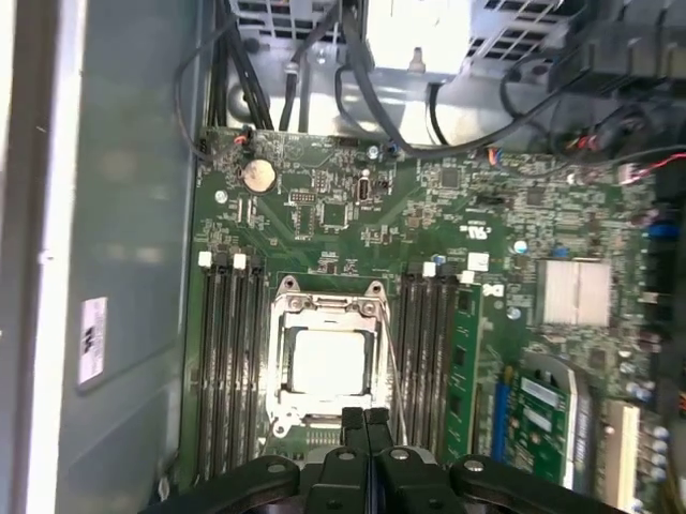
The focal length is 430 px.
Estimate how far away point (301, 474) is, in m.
0.110
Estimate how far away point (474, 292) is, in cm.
25.0
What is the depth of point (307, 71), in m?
0.286
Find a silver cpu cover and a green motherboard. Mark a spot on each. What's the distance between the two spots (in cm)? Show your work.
Silver cpu cover: at (327, 363), depth ≈ 26.4 cm
Green motherboard: at (434, 245), depth ≈ 27.7 cm
Gap in the image plane ≈ 10.1 cm
Depth gap = 27.7 − 26.4 = 1.3 cm
Straight-line distance = √(gap in the image plane² + depth gap²) = √(10.1² + 1.3²) = 10.2 cm
